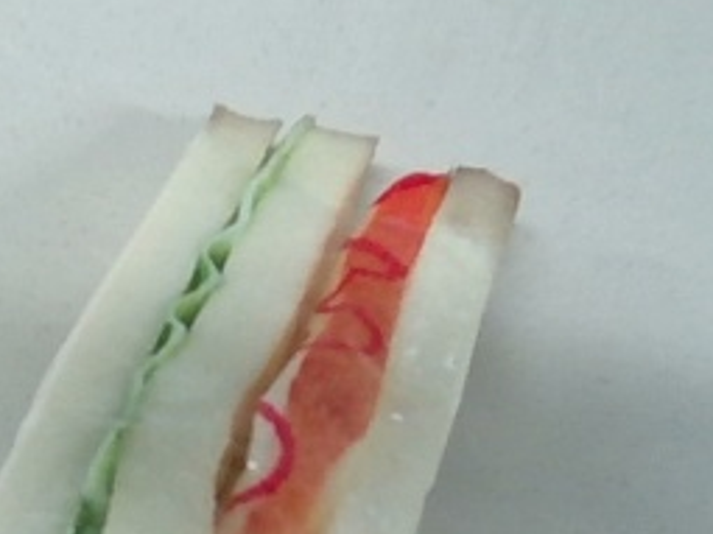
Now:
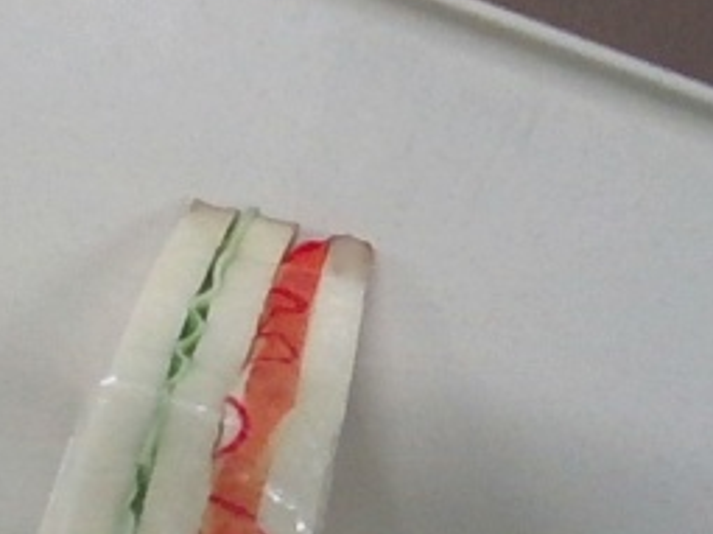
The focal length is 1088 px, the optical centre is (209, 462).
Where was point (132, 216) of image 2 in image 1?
[56, 113]
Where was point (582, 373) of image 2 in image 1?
[695, 300]
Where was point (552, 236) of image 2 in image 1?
[648, 107]
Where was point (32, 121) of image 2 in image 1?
out of view
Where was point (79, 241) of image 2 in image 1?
out of view
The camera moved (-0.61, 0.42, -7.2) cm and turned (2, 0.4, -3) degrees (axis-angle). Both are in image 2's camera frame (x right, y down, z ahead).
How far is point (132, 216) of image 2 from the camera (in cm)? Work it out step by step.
Same point in image 1: (56, 113)
Lens distortion: small
Without the rotation = (56, 113) rotated by (-2, -0.4, 3) degrees = (67, 147)
Parallax in y = 147 - 216 = -69 px
Pixels from centre = 147 - 462 = -315 px
Depth = (focal length * move down - pixels from centre * move ahead) / parallax = (1088 * 0.42 - (-315) * (-7.2)) / (-69) = (456.96 - 2268) / (-69) = -1811.04 / (-69) = 26.2 cm
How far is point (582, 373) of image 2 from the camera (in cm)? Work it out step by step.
Same point in image 1: (695, 300)
Lens distortion: small
Without the rotation = (695, 300) rotated by (-2, -0.4, 3) degrees = (691, 364)
Parallax in x = 691 - 582 = 109 px
Pixels from centre = 691 - 209 = 482 px
Depth = (focal length * move right - pixels from centre * move ahead) / parallax = (1088 * (-0.61) - 482 * (-7.2)) / 109 = (-663.68 - (-3470.4)) / 109 = 2806.72 / 109 = 25.7 cm
